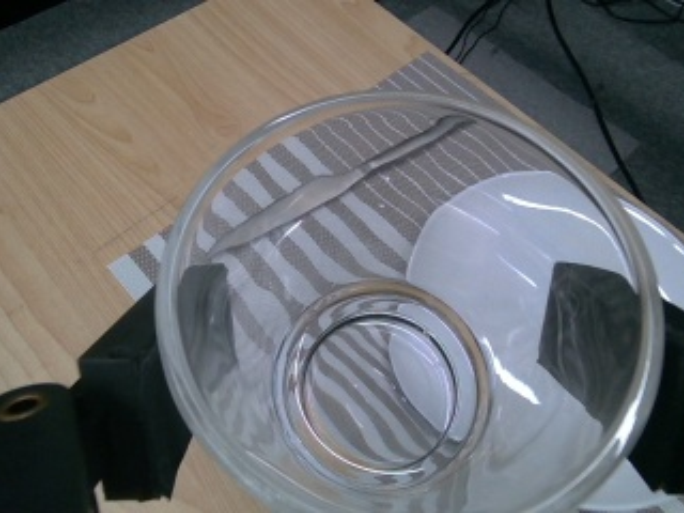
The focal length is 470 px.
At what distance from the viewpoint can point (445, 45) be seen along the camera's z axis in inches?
53.94

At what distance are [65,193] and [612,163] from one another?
1283mm

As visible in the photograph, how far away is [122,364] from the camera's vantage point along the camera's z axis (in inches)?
2.54

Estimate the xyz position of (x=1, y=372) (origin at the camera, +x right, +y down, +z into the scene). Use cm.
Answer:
(-19.1, 6.5, 26.1)

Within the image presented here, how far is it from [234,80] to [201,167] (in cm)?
8.5

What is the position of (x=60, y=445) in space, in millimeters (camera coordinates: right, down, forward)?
(-33, 22, 55)

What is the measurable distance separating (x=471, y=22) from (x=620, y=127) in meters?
0.540

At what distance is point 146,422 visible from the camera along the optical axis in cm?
6.7

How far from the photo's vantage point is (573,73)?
4.404ft

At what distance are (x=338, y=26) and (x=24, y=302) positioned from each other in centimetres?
31.4

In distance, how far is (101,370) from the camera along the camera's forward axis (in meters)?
0.065

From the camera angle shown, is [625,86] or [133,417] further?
[625,86]

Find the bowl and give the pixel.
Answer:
(387,394)

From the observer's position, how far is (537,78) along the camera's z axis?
133.0cm

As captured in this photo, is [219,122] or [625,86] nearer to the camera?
[219,122]

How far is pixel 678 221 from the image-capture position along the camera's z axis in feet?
3.721

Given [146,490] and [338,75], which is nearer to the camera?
[146,490]

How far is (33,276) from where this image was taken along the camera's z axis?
28.6 centimetres
